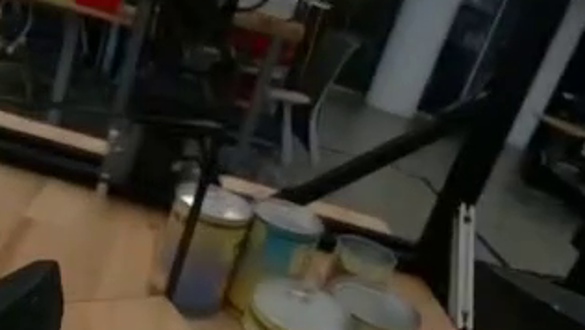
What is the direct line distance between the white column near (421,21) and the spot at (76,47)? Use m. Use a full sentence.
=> Measured in 3D, the distance from the white column near (421,21) to the spot at (76,47) is 2.87 m.
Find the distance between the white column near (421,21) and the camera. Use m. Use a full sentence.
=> In camera coordinates, the white column near (421,21) has a depth of 4.95 m.
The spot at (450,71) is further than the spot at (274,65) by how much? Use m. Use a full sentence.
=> The spot at (450,71) is more remote from the camera than the spot at (274,65) by 1.77 m.
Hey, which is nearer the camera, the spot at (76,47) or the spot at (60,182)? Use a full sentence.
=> Comparing how far the spot at (76,47) and the spot at (60,182) are from the camera, the nearer is the spot at (60,182).
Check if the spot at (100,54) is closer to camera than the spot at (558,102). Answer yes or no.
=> yes
